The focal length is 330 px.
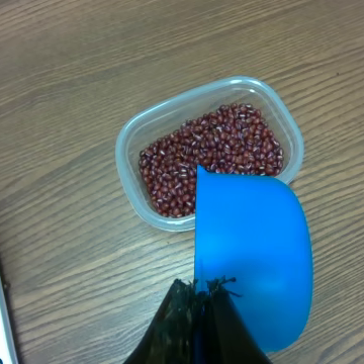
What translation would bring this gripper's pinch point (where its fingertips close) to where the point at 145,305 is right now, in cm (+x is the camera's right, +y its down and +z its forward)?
(-4.2, 8.4, 22.4)

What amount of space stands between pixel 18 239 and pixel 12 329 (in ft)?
0.28

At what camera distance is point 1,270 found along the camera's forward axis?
340mm

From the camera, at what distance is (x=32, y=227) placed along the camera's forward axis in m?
0.35

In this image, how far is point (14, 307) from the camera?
328 millimetres

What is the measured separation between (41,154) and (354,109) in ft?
1.19

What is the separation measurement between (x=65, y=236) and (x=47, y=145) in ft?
0.35

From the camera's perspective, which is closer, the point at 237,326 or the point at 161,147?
the point at 237,326

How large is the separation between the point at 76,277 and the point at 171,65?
264 millimetres

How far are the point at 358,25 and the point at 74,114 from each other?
373mm

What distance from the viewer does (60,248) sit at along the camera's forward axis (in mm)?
342

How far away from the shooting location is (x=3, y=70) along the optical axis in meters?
0.42

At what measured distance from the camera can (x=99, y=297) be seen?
32.4cm

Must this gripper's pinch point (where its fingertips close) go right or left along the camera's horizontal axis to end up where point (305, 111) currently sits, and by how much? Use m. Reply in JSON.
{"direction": "right", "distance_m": 0.136}

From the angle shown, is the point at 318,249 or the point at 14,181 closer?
the point at 318,249

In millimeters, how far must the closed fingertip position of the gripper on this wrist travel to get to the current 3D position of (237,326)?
29

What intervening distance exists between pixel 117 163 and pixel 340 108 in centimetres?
26.2

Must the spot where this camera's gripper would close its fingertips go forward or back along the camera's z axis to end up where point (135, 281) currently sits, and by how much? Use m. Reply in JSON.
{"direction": "forward", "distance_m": 0.231}

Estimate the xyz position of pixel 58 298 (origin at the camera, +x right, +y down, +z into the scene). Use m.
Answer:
(-0.118, 0.113, 0.327)

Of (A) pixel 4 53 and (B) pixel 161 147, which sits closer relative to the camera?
(B) pixel 161 147

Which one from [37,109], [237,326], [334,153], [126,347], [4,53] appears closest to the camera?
[237,326]

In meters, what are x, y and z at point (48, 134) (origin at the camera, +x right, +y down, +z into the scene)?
(-0.150, -0.055, 0.384)

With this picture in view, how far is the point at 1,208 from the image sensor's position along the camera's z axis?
360 millimetres

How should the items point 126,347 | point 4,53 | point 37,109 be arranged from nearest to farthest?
point 126,347
point 37,109
point 4,53

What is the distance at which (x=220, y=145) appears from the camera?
0.31 meters

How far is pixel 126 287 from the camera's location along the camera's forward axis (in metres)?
0.33

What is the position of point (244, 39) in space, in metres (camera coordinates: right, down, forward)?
(0.079, -0.179, 0.407)
